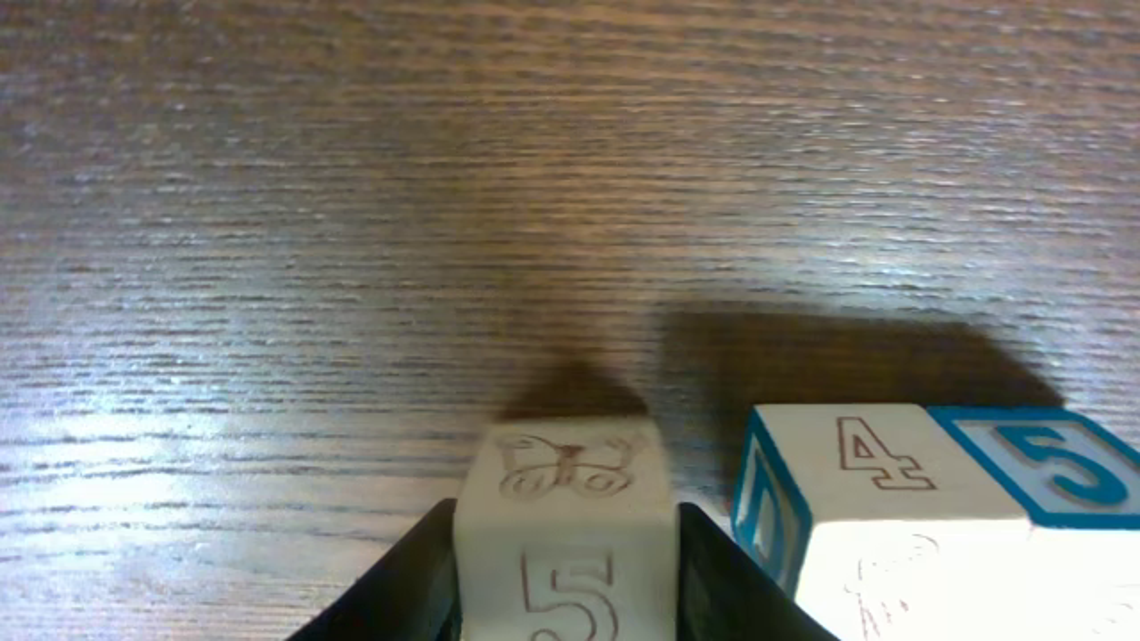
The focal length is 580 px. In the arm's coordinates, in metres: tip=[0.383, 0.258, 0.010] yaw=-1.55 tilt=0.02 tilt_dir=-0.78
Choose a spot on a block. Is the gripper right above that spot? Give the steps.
Block: at (567, 533)
Where the gripper would land: (563, 530)
Gap right in the picture ≈ 0.001 m
Gap up in the picture ≈ 0.014 m
Picture right, in the arm's axes = (cos(yaw), sin(yaw)) = (cos(-1.55), sin(-1.55)) = (0.021, -1.000)
Picture up, in the arm's axes = (-sin(yaw), cos(yaw)) = (1.000, 0.021)
Move = gap right * picture right + gap up * picture up = 0.001 * (0.021, -1.000) + 0.014 * (1.000, 0.021) = (0.014, -0.001) m
New position = tip + move = (0.383, 0.258) + (0.014, -0.001) = (0.397, 0.257) m
Distance to move = sqrt(0.014^2 + (-0.001)^2) = 0.014 m
Lined up (within 0.02 m)? 0.014 < 0.02, so yes
